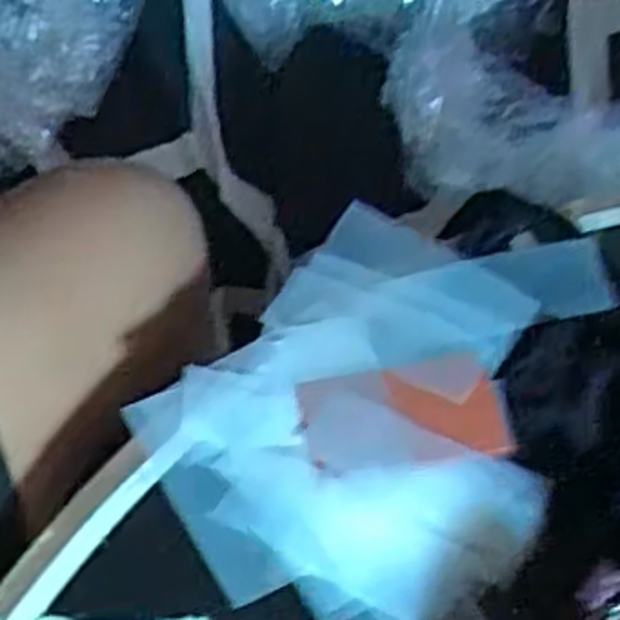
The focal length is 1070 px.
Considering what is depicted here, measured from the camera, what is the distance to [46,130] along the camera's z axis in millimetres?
929

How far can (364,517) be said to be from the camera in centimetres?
44.0

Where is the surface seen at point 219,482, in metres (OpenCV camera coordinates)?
(-0.038, 0.073, 0.449)

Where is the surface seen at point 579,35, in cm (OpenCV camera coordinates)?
(25.9, -26.4, 106.4)

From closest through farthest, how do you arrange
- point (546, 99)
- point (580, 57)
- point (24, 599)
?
1. point (24, 599)
2. point (546, 99)
3. point (580, 57)

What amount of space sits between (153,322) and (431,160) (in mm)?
449

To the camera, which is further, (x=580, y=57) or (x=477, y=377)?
(x=580, y=57)

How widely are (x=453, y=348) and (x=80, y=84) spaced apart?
56.0cm

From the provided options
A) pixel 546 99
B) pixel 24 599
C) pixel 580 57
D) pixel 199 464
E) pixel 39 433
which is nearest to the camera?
pixel 24 599

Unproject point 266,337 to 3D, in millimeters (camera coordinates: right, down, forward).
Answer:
(-20, 13, 496)

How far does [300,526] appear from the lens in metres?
0.44

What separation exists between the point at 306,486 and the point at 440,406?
0.245ft

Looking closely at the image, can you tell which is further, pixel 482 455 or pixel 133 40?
pixel 133 40

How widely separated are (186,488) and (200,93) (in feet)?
2.02

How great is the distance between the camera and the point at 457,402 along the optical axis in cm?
48.0

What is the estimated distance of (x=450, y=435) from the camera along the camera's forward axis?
470 millimetres

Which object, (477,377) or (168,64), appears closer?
(477,377)

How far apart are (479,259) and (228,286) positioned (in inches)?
17.80

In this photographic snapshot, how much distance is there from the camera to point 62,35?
94.0cm

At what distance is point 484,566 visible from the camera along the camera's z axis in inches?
16.94

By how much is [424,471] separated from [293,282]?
0.12 meters

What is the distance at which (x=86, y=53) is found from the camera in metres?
0.94

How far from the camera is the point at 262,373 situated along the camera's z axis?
480mm
